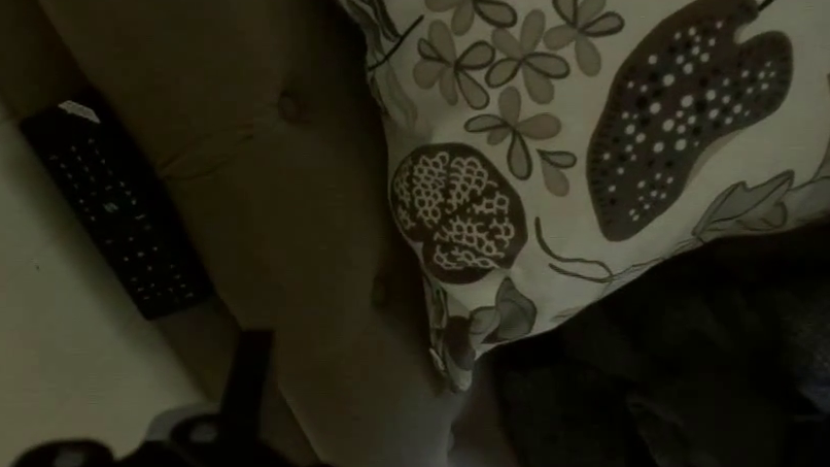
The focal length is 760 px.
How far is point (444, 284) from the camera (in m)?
0.540
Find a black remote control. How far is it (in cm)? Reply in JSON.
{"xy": [117, 209], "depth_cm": 49.5}
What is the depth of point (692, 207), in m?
0.496
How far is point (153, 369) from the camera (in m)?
0.582
